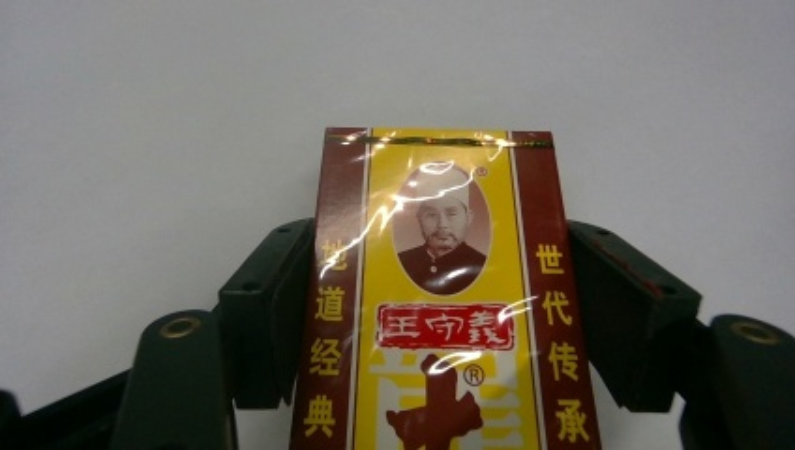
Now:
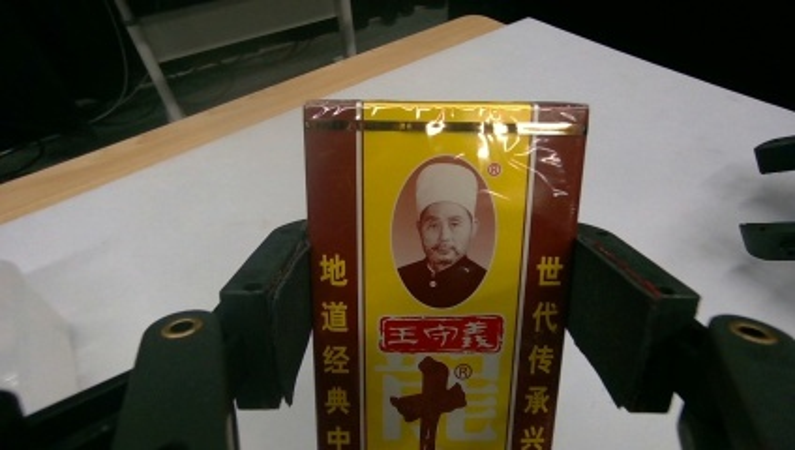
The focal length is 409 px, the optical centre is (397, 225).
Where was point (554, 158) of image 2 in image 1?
moved
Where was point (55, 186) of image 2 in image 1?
out of view
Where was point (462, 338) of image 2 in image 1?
moved
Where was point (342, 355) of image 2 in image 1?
moved
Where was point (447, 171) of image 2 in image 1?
moved
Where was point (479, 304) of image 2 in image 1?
moved
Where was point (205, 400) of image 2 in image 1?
on the gripper
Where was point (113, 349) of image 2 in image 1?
out of view
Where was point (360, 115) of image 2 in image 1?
moved
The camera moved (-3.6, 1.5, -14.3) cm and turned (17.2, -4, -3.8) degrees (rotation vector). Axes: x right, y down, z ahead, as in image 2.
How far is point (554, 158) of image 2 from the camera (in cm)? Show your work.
Same point in image 1: it moved, so can't triangulate
Depth by eye ≈ 8.2 cm
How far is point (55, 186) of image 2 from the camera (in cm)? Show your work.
Same point in image 1: out of view, so can't triangulate
Depth by eye ≈ 34.4 cm
